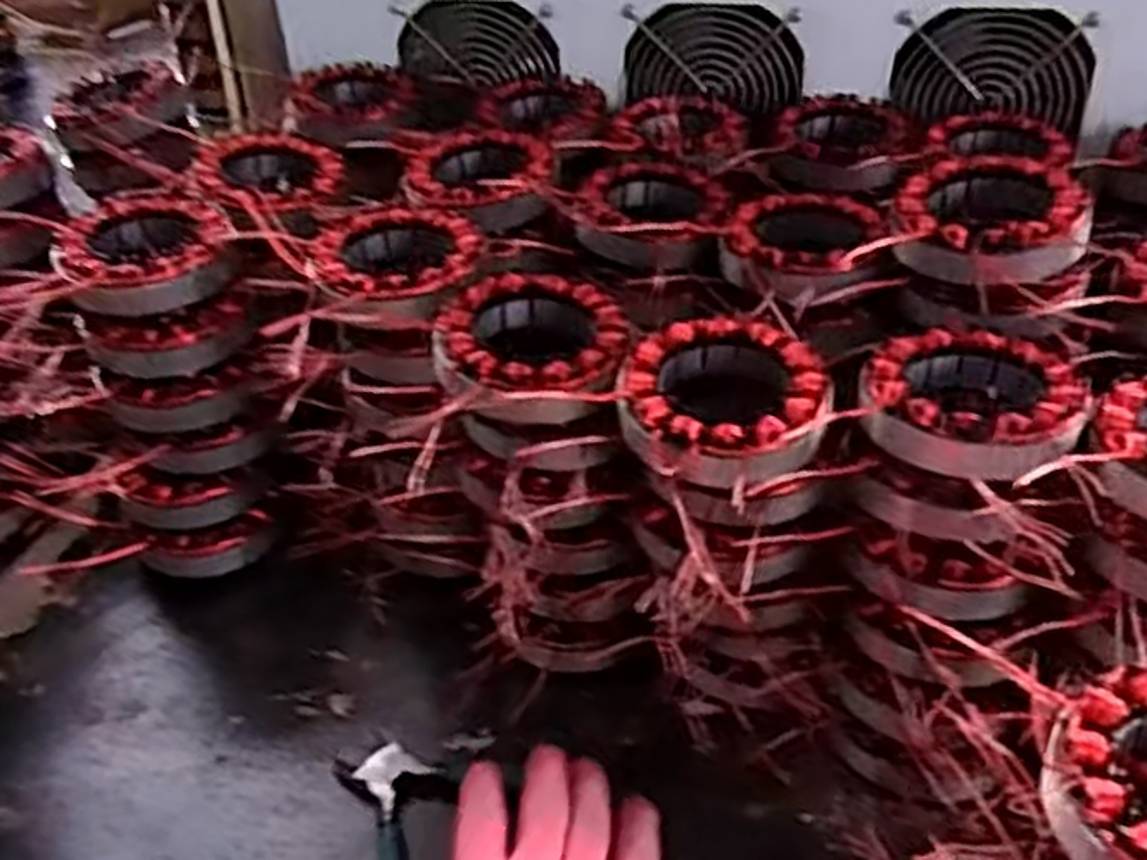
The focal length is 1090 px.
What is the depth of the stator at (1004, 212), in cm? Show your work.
Endpoints: (891, 221), (1092, 221)
Physical span ≈ 9.5 cm
Apparent span = 1092 - 891 = 201 px
Distance from the camera = focal length * physical span / apparent span = 1090 * 9.5 / 201 = 51.5 cm
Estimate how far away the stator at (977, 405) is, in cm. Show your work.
Endpoints: (859, 405), (1092, 405)
Physical span ≈ 9.5 cm
Apparent span = 1092 - 859 = 233 px
Distance from the camera = focal length * physical span / apparent span = 1090 * 9.5 / 233 = 44.4 cm
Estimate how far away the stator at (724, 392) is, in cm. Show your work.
Endpoints: (616, 403), (833, 403)
Physical span ≈ 9.2 cm
Apparent span = 833 - 616 = 217 px
Distance from the camera = focal length * physical span / apparent span = 1090 * 9.2 / 217 = 46.2 cm
